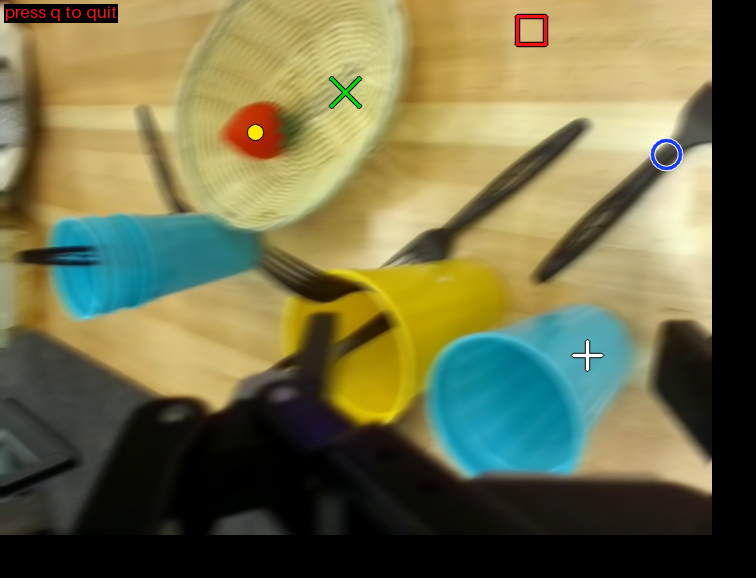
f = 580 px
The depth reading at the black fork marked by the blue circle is 29.9 cm.
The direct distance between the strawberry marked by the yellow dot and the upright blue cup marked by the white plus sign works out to 30.0 cm.
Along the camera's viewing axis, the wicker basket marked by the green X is 43.6 cm out.
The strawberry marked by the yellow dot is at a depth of 45.4 cm.
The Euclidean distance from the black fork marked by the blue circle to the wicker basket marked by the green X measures 23.1 cm.
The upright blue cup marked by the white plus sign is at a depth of 26.8 cm.
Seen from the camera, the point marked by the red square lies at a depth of 33.8 cm.
